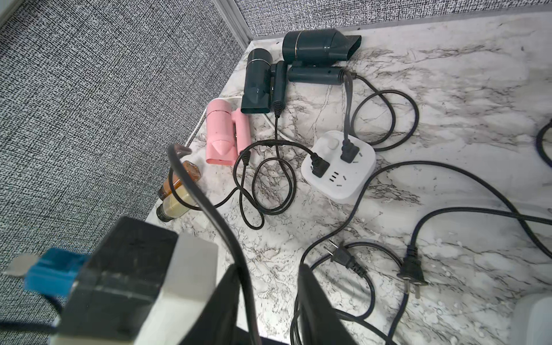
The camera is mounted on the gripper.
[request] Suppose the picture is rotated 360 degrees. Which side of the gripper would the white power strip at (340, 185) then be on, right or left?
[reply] Right
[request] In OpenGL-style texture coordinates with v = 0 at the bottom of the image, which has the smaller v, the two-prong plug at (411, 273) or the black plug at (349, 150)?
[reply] The two-prong plug
